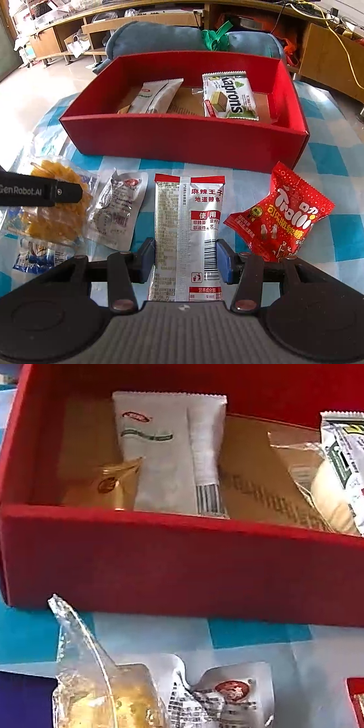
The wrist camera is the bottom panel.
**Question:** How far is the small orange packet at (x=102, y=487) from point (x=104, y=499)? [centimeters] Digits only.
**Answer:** 0.9

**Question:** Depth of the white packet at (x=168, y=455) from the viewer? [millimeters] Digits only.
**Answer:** 270

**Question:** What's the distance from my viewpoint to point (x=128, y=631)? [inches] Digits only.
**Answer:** 8.8

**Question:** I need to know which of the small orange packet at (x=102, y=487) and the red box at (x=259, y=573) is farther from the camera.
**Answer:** small orange packet

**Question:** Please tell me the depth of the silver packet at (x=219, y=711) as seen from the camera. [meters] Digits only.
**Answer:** 0.193

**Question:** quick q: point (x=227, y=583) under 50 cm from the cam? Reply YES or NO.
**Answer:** YES

